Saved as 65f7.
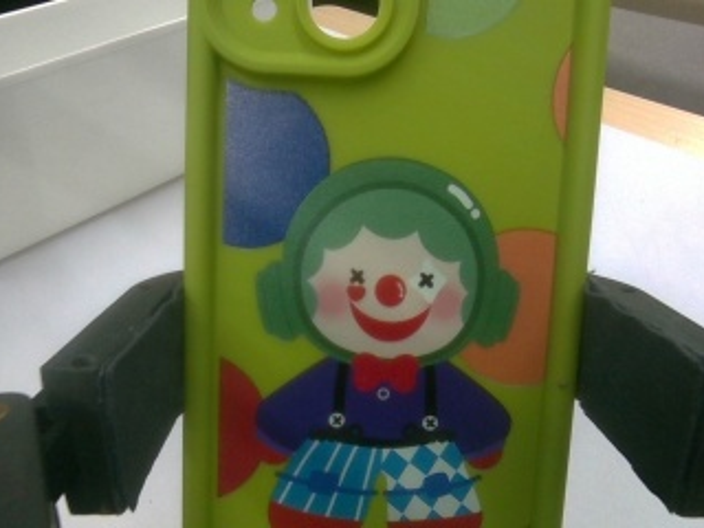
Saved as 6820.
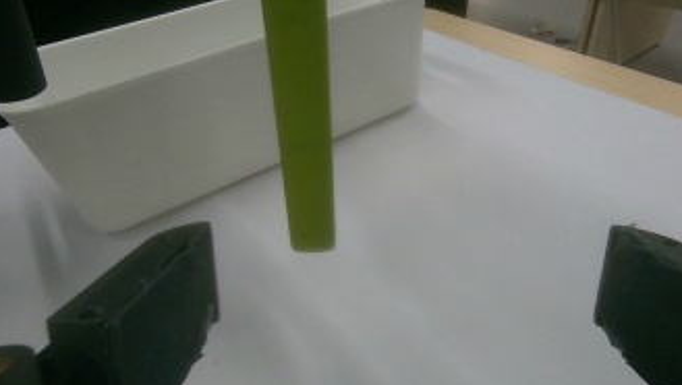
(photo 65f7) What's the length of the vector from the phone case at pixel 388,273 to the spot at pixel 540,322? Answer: 27 millimetres
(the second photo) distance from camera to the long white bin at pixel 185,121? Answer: 272 millimetres
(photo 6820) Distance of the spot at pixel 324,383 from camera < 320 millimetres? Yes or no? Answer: Yes
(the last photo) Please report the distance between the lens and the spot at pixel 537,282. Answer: 226 millimetres
